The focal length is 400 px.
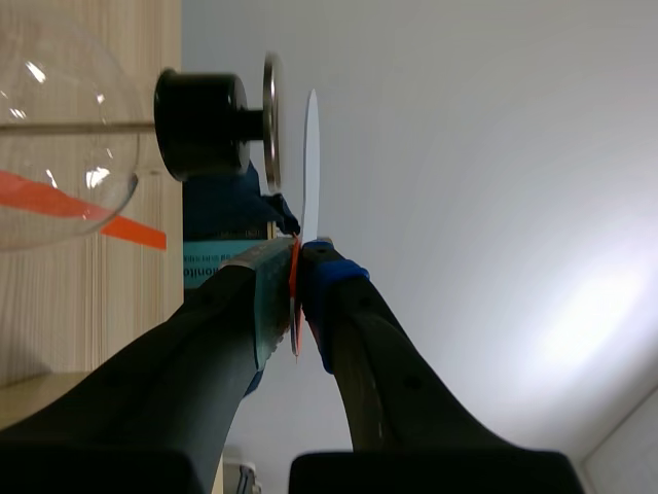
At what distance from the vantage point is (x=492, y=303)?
141.4 centimetres

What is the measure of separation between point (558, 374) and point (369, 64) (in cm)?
154.2

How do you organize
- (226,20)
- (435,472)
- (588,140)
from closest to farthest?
(435,472), (226,20), (588,140)

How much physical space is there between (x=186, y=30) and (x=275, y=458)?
198.5cm

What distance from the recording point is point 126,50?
1.208 ft

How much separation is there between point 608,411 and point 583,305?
904 mm

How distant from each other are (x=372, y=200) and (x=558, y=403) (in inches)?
59.09

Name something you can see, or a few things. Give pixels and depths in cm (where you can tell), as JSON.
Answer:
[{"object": "metal plate", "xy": [269, 122], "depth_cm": 13.4}, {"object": "paddle", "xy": [311, 154]}]

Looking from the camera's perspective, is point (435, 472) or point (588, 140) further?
point (588, 140)

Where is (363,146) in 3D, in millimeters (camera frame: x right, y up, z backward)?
(71, 248, -1024)

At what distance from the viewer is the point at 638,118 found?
3.332 ft

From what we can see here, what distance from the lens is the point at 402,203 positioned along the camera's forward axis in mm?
1137

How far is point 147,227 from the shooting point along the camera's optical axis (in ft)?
1.341

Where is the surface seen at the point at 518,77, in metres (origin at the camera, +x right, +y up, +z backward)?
(0.431, 0.393, -0.938)

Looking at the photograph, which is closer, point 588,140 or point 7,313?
point 7,313

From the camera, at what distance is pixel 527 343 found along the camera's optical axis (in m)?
1.568

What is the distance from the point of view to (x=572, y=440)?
2145mm

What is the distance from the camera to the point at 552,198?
1.150 m
